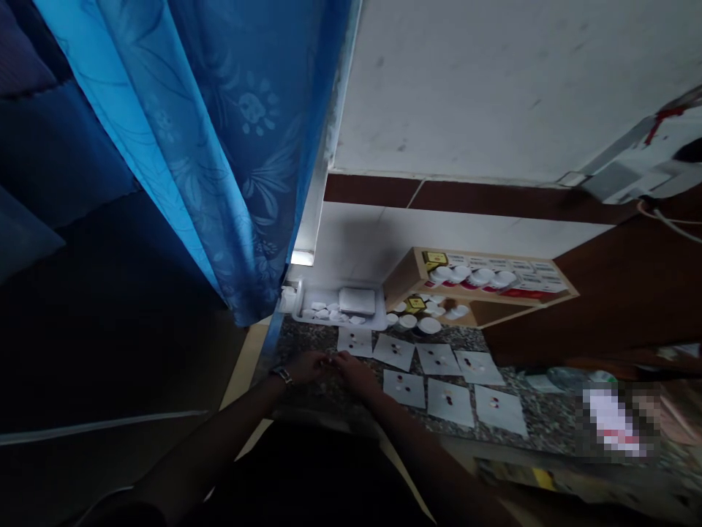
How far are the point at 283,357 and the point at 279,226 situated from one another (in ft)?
1.602

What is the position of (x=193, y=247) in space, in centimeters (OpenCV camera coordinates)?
(-38.8, -5.2, 50.2)

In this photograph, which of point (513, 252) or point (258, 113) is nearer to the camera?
point (258, 113)

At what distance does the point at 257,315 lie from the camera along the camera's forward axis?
883 mm

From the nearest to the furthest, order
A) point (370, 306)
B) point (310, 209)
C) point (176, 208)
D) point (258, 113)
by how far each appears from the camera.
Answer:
point (258, 113) < point (176, 208) < point (310, 209) < point (370, 306)

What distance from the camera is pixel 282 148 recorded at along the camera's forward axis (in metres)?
0.248

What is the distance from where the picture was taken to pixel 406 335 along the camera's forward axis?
74.4 centimetres

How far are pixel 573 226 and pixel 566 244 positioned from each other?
0.073m

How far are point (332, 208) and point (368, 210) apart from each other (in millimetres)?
73

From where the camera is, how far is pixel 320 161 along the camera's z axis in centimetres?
45.6

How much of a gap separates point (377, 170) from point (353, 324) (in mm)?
545

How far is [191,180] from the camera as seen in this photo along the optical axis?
0.988 ft

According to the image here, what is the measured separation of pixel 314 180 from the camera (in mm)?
507

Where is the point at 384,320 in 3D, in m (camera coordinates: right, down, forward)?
(0.086, 0.214, 0.705)

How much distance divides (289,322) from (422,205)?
1.769 feet

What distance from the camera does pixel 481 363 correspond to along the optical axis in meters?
0.742

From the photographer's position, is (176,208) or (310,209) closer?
(176,208)

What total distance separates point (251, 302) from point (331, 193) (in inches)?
21.97

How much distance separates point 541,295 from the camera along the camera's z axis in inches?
24.39

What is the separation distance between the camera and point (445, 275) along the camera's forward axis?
568mm

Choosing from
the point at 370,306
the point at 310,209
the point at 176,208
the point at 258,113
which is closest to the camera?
the point at 258,113

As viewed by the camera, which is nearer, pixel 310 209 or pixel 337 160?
pixel 337 160

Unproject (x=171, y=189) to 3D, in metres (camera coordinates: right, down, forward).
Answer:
(-0.313, -0.175, 0.344)
